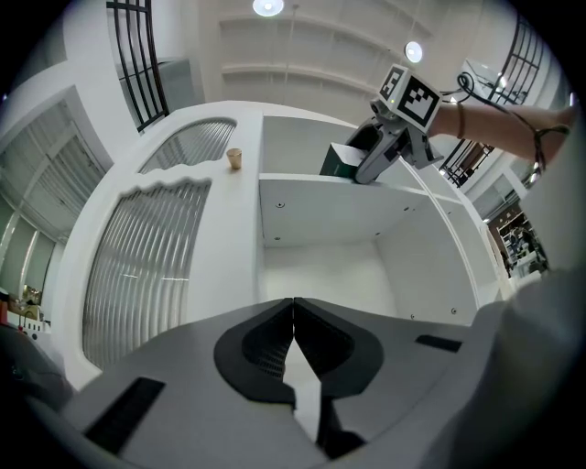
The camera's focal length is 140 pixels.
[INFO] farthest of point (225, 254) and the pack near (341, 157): the pack near (341, 157)
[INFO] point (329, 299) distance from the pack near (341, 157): 33.2 cm
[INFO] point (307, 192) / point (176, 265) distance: 19.7 cm
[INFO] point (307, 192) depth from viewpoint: 21.7 cm
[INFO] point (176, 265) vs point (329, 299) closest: point (176, 265)
